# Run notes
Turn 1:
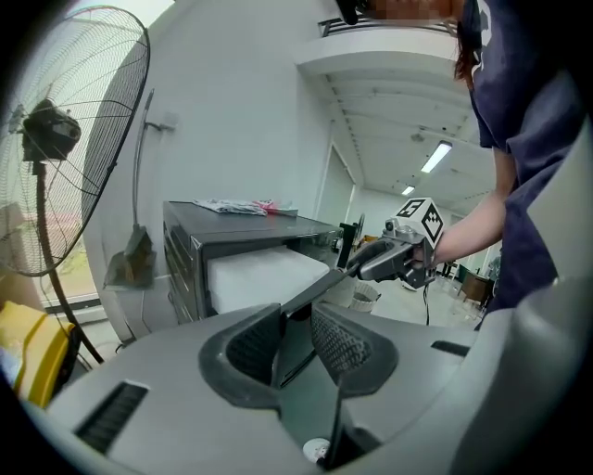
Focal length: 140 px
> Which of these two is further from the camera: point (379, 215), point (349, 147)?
point (379, 215)
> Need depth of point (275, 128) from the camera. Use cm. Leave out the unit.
110.1
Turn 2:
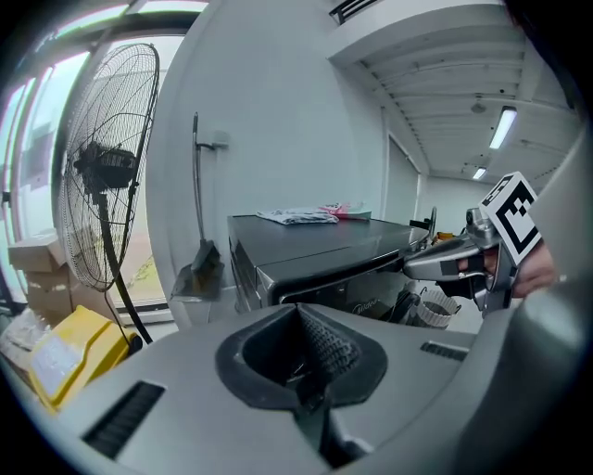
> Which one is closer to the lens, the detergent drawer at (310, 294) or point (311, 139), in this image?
detergent drawer at (310, 294)
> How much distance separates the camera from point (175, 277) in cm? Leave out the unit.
63.7
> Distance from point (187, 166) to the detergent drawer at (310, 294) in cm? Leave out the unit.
82.9
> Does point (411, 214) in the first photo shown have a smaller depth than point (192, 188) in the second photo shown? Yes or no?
Yes
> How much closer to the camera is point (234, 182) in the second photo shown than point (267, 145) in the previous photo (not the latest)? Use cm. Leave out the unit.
35.0
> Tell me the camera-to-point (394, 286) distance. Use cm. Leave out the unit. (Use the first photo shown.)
262.0
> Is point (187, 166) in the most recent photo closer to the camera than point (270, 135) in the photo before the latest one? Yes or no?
Yes
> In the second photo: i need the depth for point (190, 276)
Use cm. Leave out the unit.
56.8
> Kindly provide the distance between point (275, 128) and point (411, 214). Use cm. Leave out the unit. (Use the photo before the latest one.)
134.4
